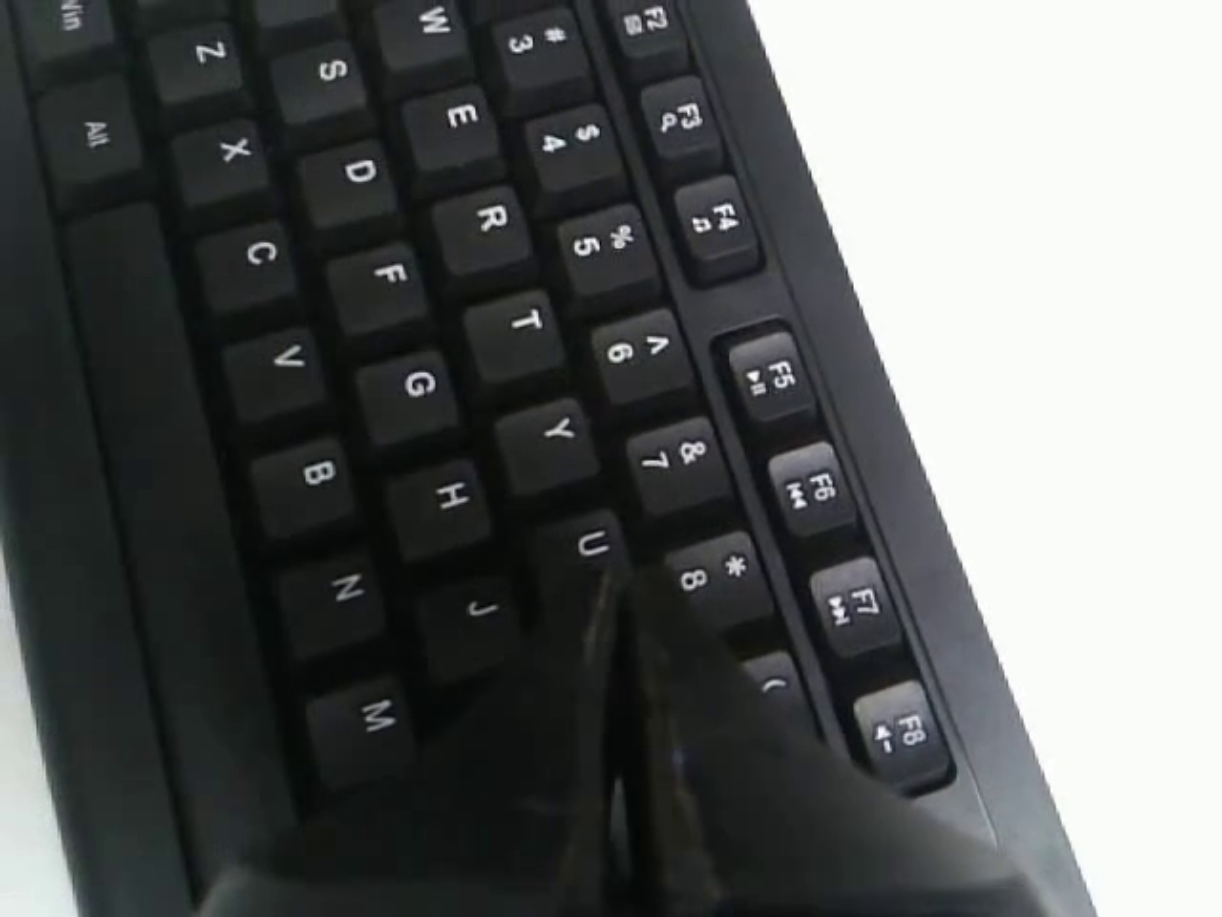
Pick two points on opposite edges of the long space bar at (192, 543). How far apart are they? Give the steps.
Physical span ≈ 1.7 cm
Edge pixels: (127, 557), (231, 535)
Span in the image = √((231 − 127)² + (557 − 535)²) = 106 px
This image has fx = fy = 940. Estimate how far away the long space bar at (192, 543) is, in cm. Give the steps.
Depth = focal length × physical span / span in the image = 940 × 1.7 / 106 = 15.1 cm
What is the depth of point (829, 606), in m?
0.145
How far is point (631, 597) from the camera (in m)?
0.105
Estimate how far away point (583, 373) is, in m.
0.154
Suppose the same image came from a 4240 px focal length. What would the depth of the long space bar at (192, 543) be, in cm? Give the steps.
Depth = focal length × physical span / span in the image = 4240 × 1.7 / 106 = 68.0 cm
